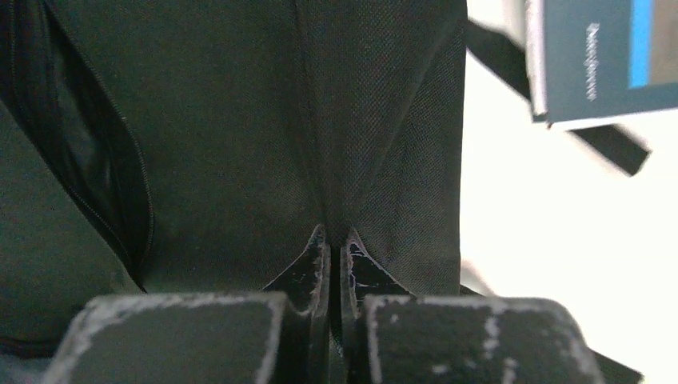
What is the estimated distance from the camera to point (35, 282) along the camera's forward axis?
24.1 cm

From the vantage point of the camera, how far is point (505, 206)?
10.51 inches

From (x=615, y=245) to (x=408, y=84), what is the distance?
0.23 m

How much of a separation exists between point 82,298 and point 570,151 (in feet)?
1.26

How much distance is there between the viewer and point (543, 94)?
230mm

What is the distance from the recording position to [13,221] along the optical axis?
0.23 metres

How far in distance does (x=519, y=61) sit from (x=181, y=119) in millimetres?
244

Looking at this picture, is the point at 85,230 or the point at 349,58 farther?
the point at 85,230

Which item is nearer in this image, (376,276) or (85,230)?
(376,276)

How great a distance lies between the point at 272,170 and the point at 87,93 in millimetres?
140

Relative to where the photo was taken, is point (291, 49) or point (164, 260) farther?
point (164, 260)

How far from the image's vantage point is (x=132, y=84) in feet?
0.74

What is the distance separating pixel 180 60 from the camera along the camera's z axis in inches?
8.56

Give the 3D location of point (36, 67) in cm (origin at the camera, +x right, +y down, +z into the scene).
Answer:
(-19.9, -8.2, 22.3)

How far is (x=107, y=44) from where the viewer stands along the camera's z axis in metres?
0.22

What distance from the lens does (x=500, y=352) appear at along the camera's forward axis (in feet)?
0.10

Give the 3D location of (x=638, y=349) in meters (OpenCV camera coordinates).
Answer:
(0.240, 0.125, 0.275)

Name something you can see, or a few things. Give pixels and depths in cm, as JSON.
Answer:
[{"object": "open zip", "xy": [88, 152], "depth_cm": 24.6}]
